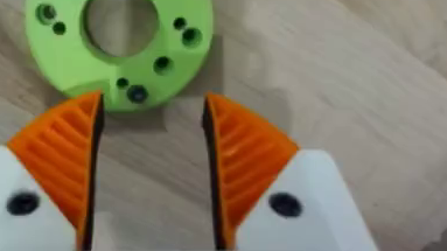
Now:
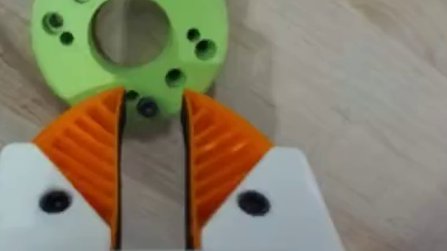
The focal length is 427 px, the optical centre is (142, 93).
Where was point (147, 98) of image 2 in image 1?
[136, 86]
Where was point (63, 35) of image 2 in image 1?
[56, 25]
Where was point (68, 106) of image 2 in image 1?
[61, 95]
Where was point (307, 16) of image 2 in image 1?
[289, 7]
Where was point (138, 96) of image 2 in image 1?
[128, 84]
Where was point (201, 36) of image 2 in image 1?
[187, 25]
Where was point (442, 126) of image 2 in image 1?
[423, 112]
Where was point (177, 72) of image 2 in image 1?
[165, 61]
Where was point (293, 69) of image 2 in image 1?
[277, 57]
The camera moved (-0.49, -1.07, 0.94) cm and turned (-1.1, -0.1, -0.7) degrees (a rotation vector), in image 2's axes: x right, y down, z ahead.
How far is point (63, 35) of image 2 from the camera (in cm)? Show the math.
In image 1: (56, 25)
Lens distortion: small
Without the rotation = (56, 25) rotated by (1.1, 0.1, 0.7) degrees = (57, 16)
Shift in y = 16 - 35 = -19 px
Pixels from centre = 16 - 93 = -77 px
Depth = (focal length * move down - pixels from centre * move ahead) / shift = (427 * (-1.07) - (-77) * 0.94) / (-19) = (-456.89 - (-72.38)) / (-19) = -384.51 / (-19) = 20.2 cm
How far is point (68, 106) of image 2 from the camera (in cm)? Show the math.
In image 1: (61, 95)
Lens distortion: small
Without the rotation = (61, 95) rotated by (1.1, 0.1, 0.7) degrees = (62, 86)
Shift in y = 86 - 106 = -20 px
Pixels from centre = 86 - 93 = -7 px
Depth = (focal length * move down - pixels from centre * move ahead) / shift = (427 * (-1.07) - (-7) * 0.94) / (-20) = (-456.89 - (-6.58)) / (-20) = -450.31 / (-20) = 22.5 cm
